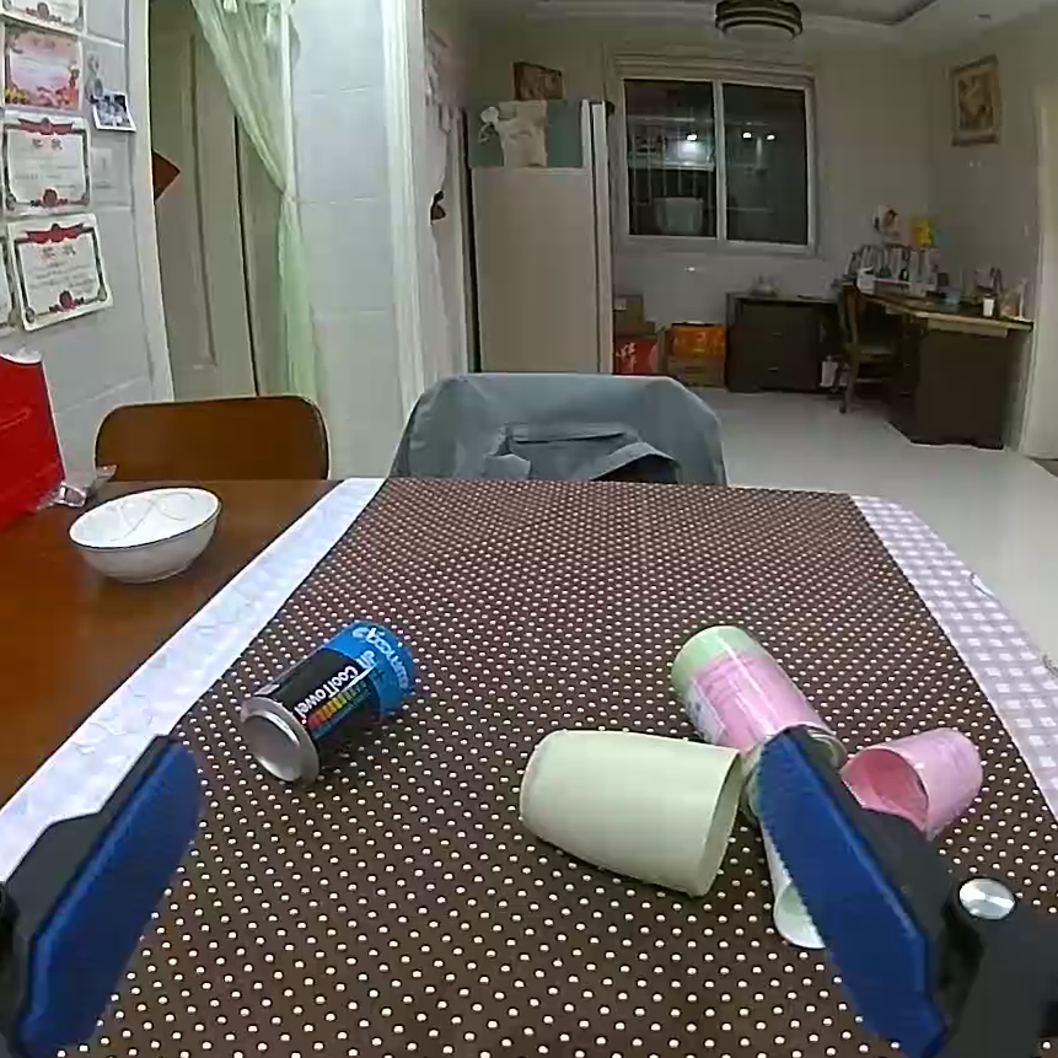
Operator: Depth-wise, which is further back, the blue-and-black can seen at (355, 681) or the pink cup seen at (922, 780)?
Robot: The blue-and-black can is more distant.
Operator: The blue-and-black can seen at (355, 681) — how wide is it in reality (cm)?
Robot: 5.8 centimeters or so.
